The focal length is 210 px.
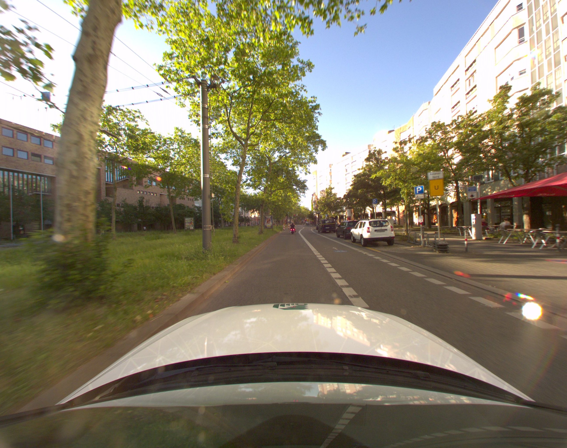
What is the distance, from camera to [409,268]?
6.74 metres

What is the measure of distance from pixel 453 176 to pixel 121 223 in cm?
6415

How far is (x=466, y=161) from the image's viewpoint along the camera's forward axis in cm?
1585

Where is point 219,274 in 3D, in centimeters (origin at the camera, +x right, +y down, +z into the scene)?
(-185, 139, 574)

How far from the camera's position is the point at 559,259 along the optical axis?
678cm

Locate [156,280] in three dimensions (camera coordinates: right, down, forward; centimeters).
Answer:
(-293, 128, 473)

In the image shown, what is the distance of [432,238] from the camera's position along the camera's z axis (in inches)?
575

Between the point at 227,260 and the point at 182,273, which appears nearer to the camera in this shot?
the point at 182,273

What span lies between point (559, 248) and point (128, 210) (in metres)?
59.4

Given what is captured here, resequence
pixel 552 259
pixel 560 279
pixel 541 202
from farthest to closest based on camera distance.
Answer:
pixel 541 202, pixel 552 259, pixel 560 279

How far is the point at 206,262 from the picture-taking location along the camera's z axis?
6.75 meters

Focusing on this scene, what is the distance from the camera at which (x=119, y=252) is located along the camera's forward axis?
11411 millimetres

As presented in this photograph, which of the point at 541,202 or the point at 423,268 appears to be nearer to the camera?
the point at 423,268

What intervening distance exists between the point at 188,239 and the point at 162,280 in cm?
1677

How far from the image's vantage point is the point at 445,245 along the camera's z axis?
10.9 meters

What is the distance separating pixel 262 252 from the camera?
10.8m

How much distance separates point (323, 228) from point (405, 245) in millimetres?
17459

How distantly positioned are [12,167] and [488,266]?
210 ft

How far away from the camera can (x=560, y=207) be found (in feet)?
55.8

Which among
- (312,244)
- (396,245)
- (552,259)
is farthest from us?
(312,244)

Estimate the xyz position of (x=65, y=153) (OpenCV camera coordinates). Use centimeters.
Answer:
(-343, -105, 327)

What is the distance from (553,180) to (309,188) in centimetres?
2572
